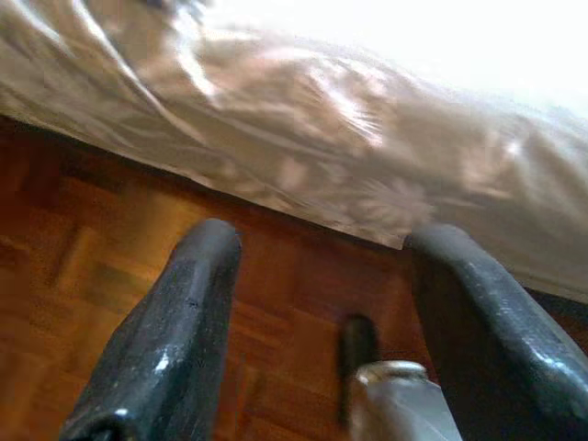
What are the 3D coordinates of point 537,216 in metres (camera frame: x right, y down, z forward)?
(0.217, -0.005, 0.331)

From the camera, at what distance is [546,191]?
12.26 inches

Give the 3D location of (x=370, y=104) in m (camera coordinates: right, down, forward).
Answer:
(0.061, -0.095, 0.301)

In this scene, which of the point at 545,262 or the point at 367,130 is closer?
the point at 367,130

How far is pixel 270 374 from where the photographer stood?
682 mm

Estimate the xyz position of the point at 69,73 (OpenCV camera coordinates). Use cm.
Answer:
(-21.8, -14.2, 35.5)

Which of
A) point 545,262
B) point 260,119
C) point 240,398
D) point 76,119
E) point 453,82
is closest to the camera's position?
point 453,82

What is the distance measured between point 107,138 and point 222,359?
0.458 metres

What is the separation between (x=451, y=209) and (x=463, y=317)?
313 millimetres

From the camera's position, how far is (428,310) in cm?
8.8

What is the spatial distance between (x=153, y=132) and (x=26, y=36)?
13.2 centimetres

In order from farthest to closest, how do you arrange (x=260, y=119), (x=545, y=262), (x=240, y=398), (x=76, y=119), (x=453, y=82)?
(x=240, y=398), (x=76, y=119), (x=545, y=262), (x=260, y=119), (x=453, y=82)

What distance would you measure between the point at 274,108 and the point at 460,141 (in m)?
0.157

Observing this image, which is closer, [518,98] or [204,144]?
[518,98]

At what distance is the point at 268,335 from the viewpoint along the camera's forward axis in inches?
27.13

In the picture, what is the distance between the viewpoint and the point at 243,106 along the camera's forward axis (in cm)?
32.2

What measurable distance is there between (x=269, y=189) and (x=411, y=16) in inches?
9.17

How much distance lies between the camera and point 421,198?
36.2 centimetres

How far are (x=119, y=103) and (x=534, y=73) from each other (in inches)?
14.81

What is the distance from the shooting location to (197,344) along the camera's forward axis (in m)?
0.062

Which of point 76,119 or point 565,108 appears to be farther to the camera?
point 76,119

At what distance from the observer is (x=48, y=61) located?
1.136 ft

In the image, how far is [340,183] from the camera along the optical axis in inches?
15.14
